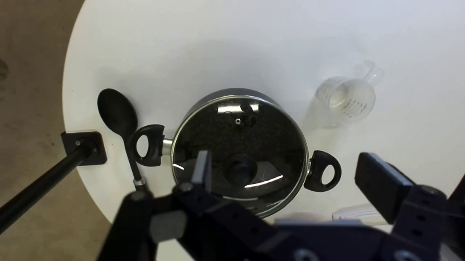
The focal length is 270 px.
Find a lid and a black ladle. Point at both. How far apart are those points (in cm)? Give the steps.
Lid: pixel (249, 181), depth: about 44.2 cm
Black ladle: pixel (117, 111), depth: about 52.2 cm
Difference in the image plane: about 28.3 cm
Depth difference = 52.2 - 44.2 = 8.0 cm
Straight-line distance = sqrt(difference in the image plane^2 + depth difference^2) = sqrt(28.3^2 + 8.0^2) = 29.4 cm
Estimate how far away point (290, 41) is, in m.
0.515
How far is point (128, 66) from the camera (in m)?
0.527
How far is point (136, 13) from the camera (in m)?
0.495
